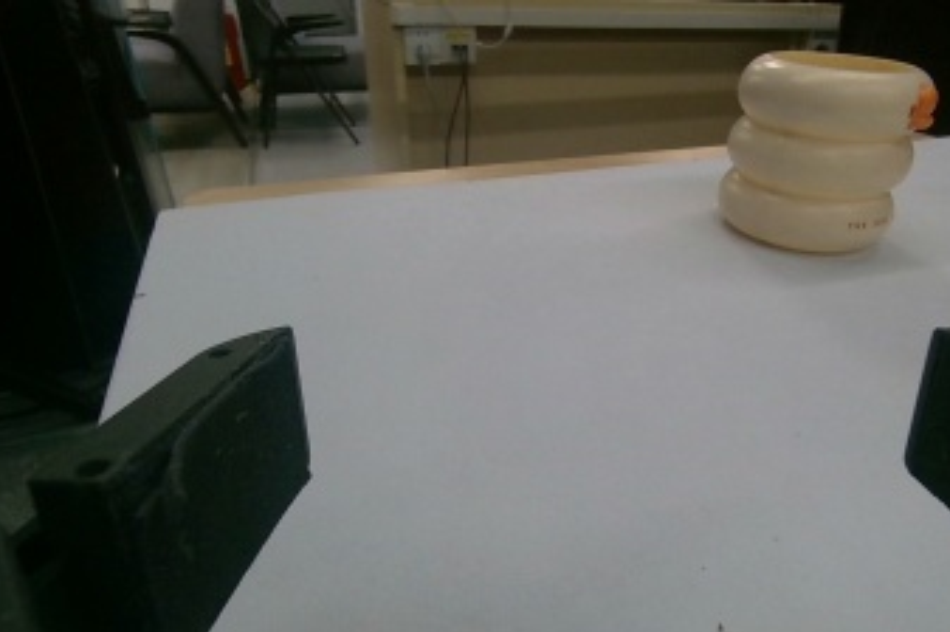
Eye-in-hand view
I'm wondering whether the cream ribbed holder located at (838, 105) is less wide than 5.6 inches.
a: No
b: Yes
b
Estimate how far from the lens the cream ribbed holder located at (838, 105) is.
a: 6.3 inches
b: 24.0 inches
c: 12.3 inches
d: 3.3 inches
c
